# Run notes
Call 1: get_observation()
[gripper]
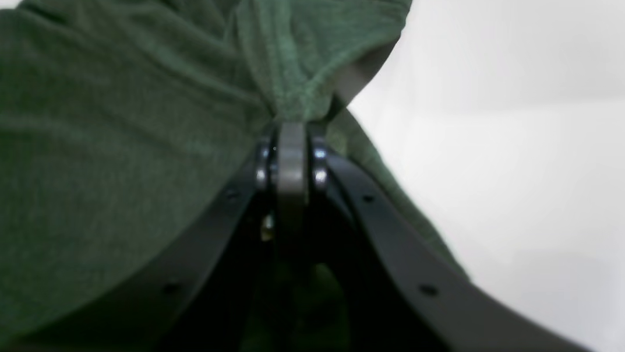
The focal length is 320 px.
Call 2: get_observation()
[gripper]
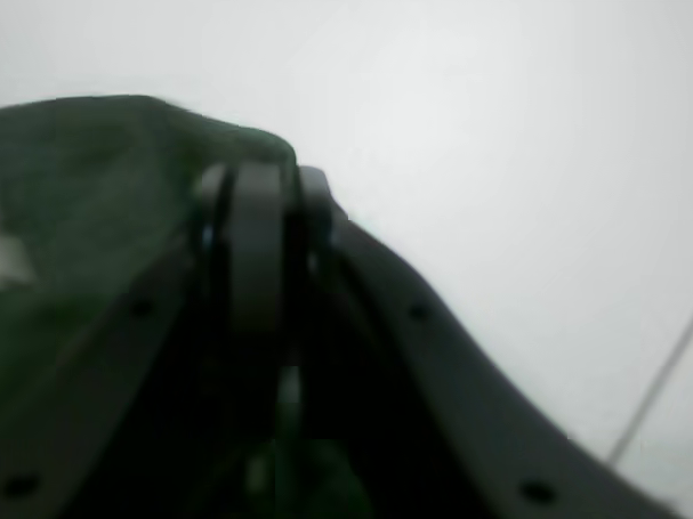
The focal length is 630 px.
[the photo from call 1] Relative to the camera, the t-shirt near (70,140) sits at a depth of 0.164 metres.
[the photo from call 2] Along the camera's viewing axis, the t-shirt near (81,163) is 0.123 metres out.
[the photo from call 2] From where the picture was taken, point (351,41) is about 0.128 metres away.
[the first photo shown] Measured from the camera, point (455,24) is 0.183 metres away.
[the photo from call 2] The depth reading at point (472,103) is 0.130 metres.
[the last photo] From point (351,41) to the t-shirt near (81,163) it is 0.060 metres.
